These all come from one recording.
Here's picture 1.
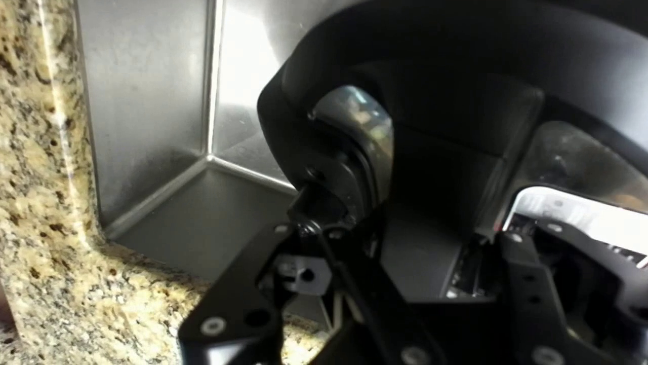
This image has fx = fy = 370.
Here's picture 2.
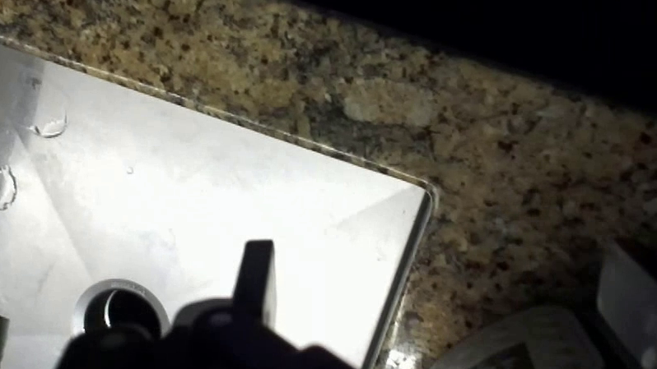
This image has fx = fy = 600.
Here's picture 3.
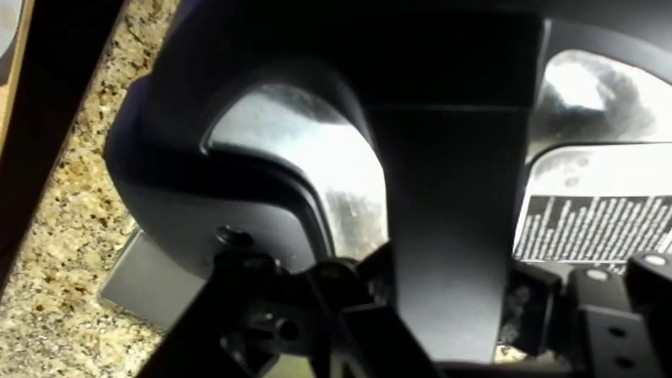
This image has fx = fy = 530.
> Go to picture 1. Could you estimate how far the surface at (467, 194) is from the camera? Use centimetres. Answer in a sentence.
The depth is 12.3 cm.
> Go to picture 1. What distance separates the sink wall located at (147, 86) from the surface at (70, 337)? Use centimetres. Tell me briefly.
Best guess: 22.1 cm.
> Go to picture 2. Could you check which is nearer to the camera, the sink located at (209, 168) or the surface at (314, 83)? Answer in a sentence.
The surface at (314, 83) sits closer.
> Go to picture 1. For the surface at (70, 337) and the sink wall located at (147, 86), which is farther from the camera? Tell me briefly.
The surface at (70, 337), I'd say.
